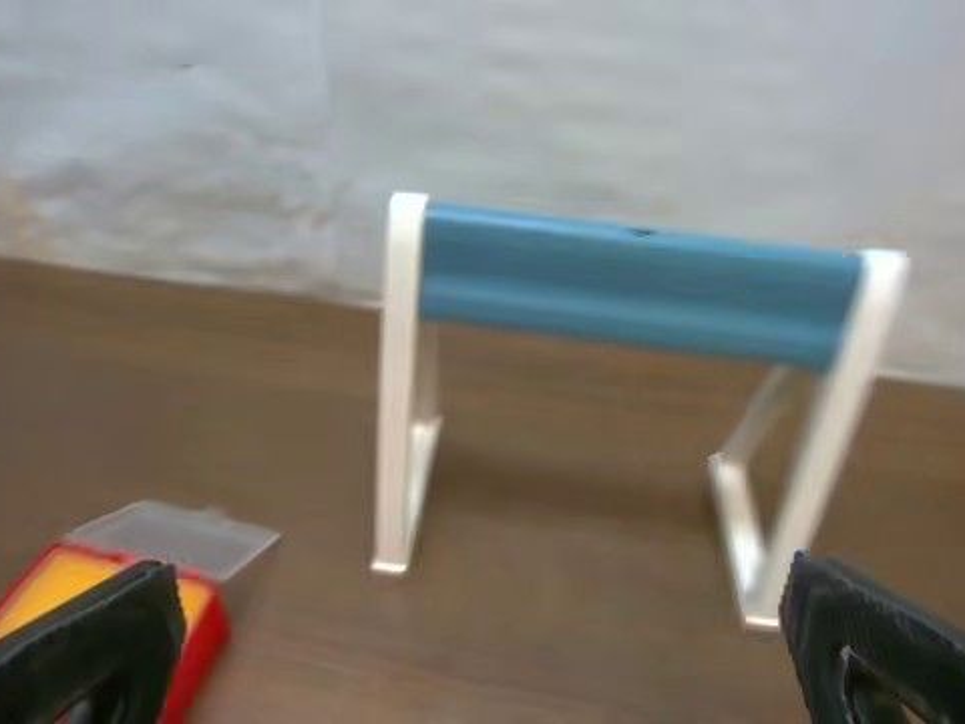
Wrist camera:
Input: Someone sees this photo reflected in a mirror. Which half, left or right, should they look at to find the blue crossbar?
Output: Left
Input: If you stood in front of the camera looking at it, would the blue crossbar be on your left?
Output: Yes
